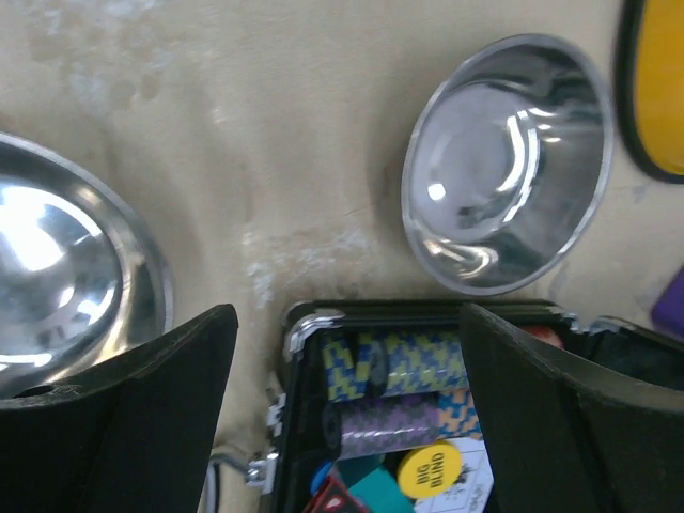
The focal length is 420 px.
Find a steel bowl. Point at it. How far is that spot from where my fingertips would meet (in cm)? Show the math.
Where the fingertips would meet: pixel (346, 313), depth ≈ 14.9 cm
Steel bowl: pixel (507, 168), depth ≈ 26.8 cm
Forward = object depth - fingertip depth = 26.8 - 14.9 = 11.9 cm
Right of the fingertips ≈ 10.2 cm
Down from the fingertips ≈ -7.9 cm
Distance = √(forward² + right² + down²) = √(11.9² + 10.2² + (-7.9)²) = 17.6 cm
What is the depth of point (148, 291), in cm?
20.0
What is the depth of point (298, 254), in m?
0.238
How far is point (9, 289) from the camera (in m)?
0.187
